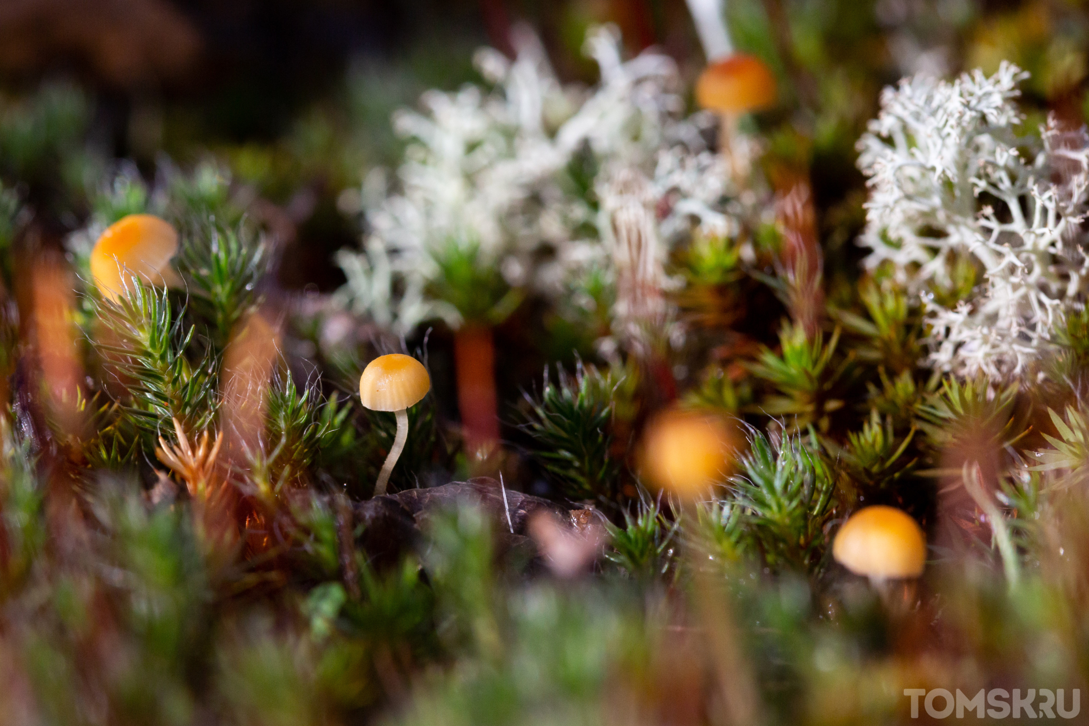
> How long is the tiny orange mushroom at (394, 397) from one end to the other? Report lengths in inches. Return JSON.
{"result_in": 0.7}
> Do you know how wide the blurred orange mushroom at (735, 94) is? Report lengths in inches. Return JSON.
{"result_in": 0.5}
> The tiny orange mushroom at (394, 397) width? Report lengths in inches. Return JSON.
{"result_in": 0.3}
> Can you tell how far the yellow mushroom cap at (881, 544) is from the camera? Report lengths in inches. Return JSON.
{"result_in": 3.9}
